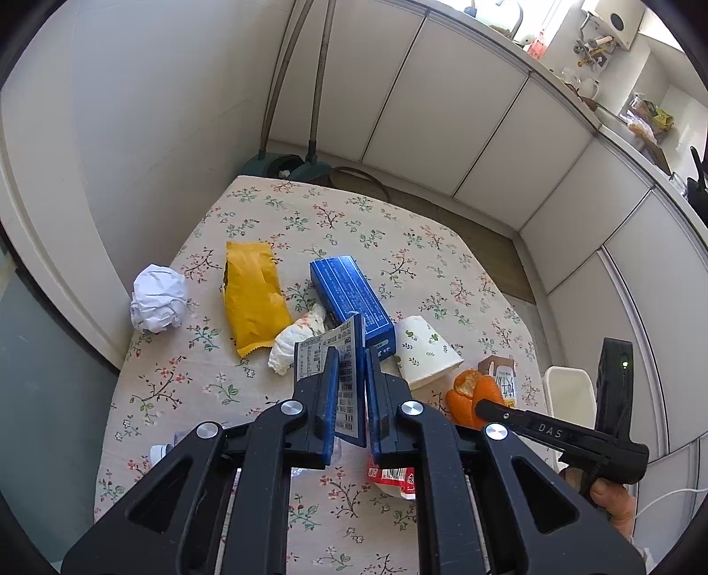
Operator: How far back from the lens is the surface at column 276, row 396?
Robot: 26.0 centimetres
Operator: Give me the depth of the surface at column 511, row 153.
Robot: 83.0 centimetres
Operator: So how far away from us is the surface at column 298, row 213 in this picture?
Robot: 41.4 centimetres
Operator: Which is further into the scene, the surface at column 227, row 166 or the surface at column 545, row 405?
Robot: The surface at column 227, row 166
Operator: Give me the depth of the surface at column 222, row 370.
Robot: 25.3 centimetres
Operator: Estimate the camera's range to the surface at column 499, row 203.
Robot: 102.2 centimetres
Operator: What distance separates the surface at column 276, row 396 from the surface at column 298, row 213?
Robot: 27.7 centimetres
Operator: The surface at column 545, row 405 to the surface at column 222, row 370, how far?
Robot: 49.8 centimetres
